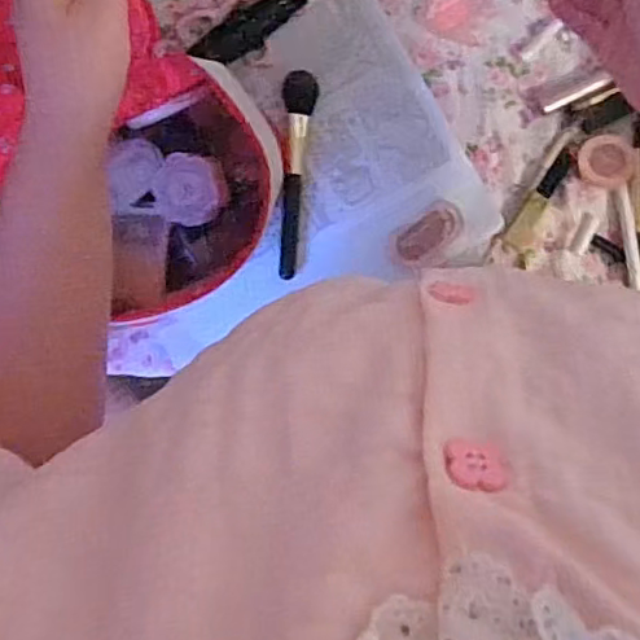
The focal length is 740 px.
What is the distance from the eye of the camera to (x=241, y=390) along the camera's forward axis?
25.2cm

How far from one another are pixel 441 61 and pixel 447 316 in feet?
1.29

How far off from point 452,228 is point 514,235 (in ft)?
0.16

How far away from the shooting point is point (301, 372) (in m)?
0.25

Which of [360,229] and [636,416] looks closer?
[636,416]

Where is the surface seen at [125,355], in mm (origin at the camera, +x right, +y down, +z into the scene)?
(-161, 25, 623)

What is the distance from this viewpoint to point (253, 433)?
235mm

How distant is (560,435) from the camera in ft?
0.72

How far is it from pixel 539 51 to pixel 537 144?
0.08 meters

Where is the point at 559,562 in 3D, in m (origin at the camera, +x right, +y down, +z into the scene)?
(0.056, 0.055, 0.191)

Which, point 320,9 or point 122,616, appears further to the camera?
point 320,9

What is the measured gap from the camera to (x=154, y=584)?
7.93 inches

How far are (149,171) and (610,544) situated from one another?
40.6 cm

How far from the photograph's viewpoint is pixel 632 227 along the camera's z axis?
1.954ft

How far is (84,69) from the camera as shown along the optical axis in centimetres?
33.5

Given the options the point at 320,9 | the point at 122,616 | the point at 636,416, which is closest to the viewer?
the point at 122,616

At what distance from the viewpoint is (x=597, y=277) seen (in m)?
0.61

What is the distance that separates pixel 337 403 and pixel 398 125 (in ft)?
1.35

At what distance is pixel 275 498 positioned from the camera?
21.5 cm

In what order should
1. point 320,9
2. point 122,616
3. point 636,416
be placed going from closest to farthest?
point 122,616, point 636,416, point 320,9

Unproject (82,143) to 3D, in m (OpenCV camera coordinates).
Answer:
(-0.114, -0.086, 0.345)

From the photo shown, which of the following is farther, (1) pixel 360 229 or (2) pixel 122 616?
(1) pixel 360 229

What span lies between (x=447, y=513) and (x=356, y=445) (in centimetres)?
3.2
